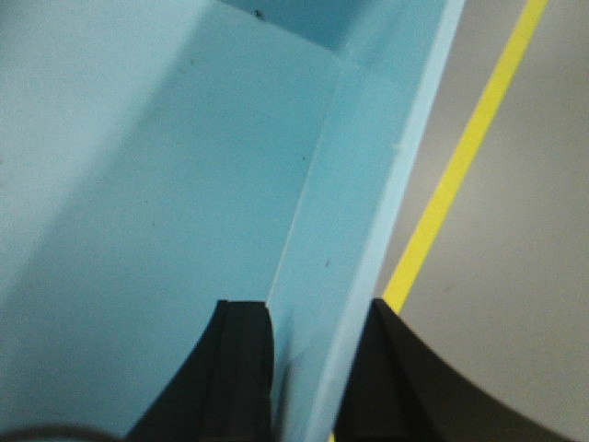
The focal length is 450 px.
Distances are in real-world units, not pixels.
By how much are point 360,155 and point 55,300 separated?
0.427 feet

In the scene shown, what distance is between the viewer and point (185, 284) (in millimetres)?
196

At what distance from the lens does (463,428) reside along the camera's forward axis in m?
0.064

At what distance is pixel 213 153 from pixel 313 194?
5.0 cm

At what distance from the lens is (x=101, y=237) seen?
187 mm

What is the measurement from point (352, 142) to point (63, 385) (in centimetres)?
14.5

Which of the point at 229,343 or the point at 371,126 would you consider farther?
the point at 371,126

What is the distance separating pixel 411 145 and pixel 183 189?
0.396 ft

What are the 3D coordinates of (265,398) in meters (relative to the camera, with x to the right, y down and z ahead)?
(-0.005, 0.035, 0.084)

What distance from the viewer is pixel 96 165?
19.3cm

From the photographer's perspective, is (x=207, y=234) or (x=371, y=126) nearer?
(x=371, y=126)

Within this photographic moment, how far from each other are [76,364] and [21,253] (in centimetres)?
5.0

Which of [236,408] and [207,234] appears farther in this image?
[207,234]

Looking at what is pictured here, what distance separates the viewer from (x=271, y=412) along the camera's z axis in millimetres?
100

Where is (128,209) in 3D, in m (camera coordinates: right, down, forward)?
(-0.069, 0.001, 0.191)

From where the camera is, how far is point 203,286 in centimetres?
19.9

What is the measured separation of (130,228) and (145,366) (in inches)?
2.24

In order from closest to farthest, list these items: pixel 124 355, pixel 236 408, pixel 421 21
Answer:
1. pixel 236 408
2. pixel 421 21
3. pixel 124 355

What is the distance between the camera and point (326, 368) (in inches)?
3.47

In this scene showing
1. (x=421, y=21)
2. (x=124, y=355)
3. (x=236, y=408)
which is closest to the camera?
(x=236, y=408)

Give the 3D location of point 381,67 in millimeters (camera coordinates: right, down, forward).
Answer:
(31, -49, 160)

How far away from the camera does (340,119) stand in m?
0.191

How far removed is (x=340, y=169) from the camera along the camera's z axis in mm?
162
